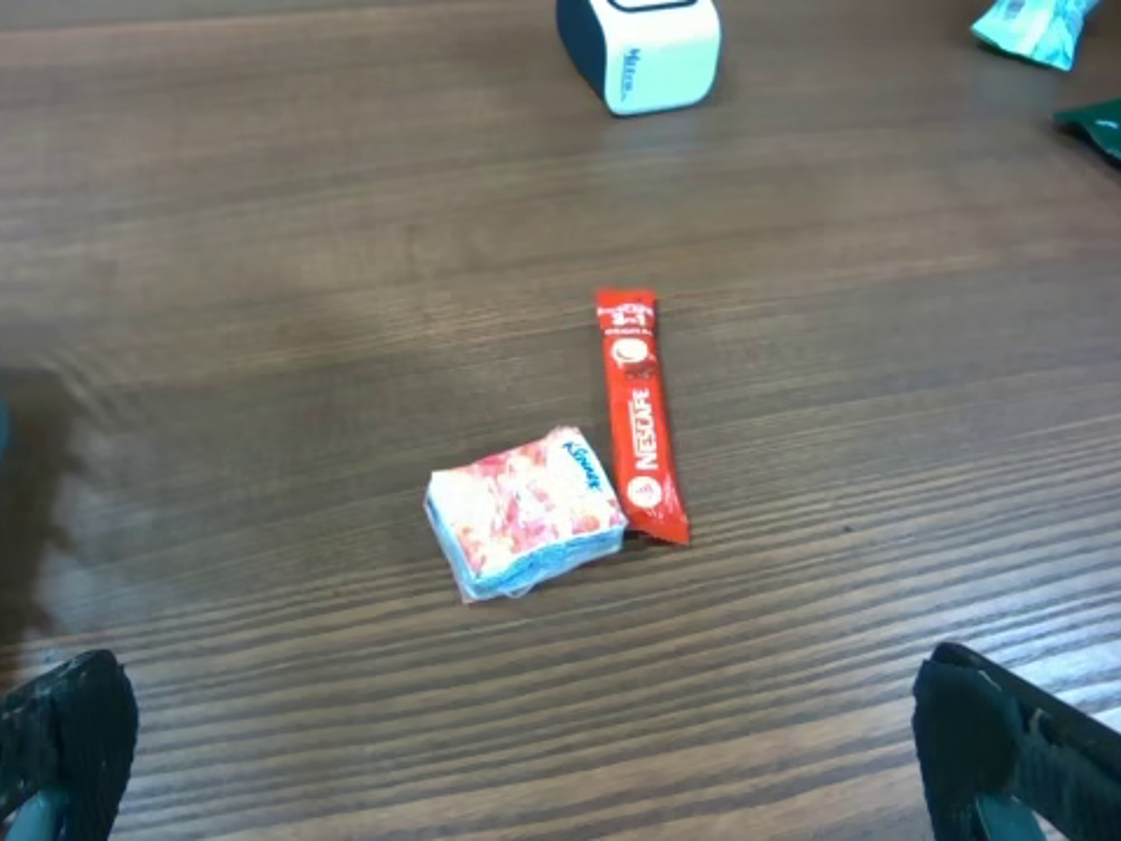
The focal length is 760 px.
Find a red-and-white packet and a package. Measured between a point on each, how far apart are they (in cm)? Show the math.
Red-and-white packet: at (627, 304), depth ≈ 40.7 cm
Package: at (521, 510), depth ≈ 30.4 cm
Gap across the image ≈ 11.3 cm
Depth gap = 40.7 - 30.4 = 10.3 cm
Total distance = sqrt(gap across the image^2 + depth gap^2) = sqrt(11.3^2 + 10.3^2) = 15.3 cm
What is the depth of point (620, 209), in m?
0.472
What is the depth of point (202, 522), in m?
0.324
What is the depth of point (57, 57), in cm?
53.7
